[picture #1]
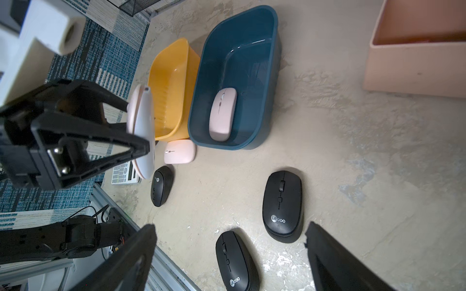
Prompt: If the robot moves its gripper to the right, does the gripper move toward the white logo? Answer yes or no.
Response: Yes

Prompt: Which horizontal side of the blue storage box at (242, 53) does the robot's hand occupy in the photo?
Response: left

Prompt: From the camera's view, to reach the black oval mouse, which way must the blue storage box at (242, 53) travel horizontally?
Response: left

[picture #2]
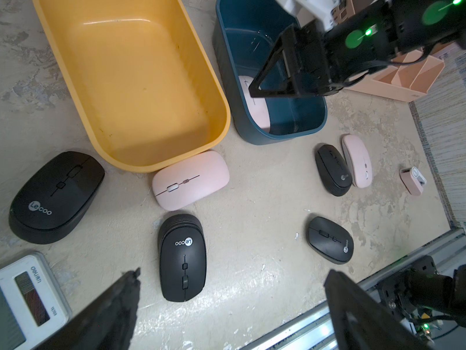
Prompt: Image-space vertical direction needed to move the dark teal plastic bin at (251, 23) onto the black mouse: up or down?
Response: down

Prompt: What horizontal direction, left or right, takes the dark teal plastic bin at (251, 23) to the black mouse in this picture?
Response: left

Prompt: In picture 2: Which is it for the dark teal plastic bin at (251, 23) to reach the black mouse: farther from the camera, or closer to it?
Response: closer

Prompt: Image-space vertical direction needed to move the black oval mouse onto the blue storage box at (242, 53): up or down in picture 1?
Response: up

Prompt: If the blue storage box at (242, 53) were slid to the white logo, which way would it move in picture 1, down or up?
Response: down

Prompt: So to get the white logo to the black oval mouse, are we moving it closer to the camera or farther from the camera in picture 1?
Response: farther

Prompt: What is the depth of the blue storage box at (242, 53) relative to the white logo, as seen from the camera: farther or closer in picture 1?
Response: farther

